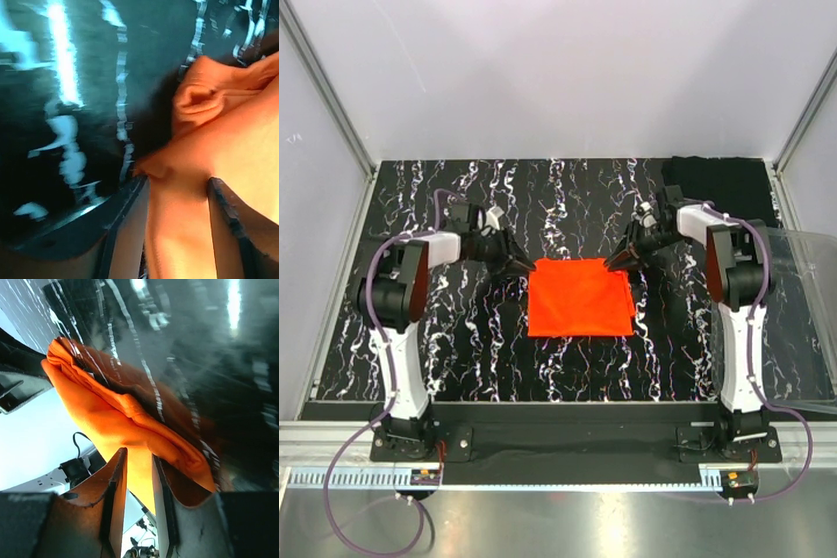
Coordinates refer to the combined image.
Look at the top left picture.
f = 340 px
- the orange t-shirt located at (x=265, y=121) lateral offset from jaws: Right: 2 inches.
